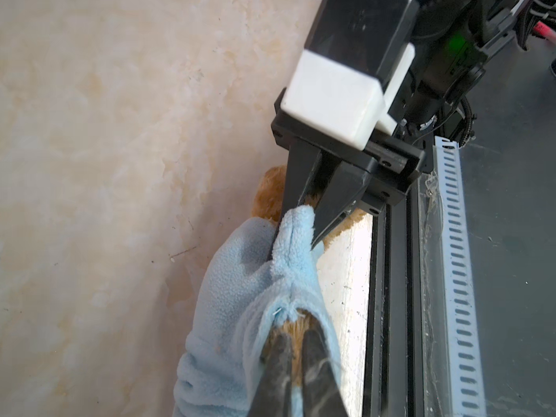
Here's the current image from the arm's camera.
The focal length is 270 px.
Fingertips to the shirt at 239,300: how far (millimeters)? Answer: 66 millimetres
